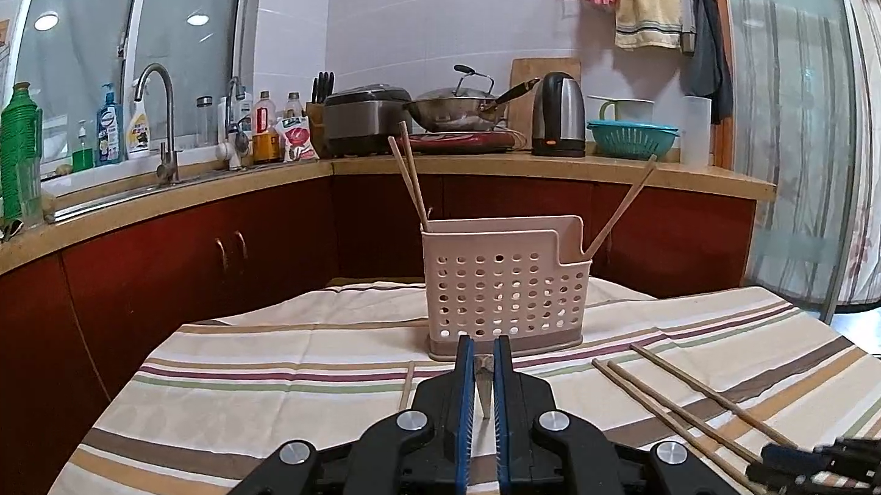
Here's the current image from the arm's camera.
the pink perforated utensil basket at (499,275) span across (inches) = 7.0
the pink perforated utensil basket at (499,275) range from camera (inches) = 15.2
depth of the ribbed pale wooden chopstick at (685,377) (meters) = 0.349
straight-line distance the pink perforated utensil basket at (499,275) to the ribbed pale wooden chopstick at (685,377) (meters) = 0.232
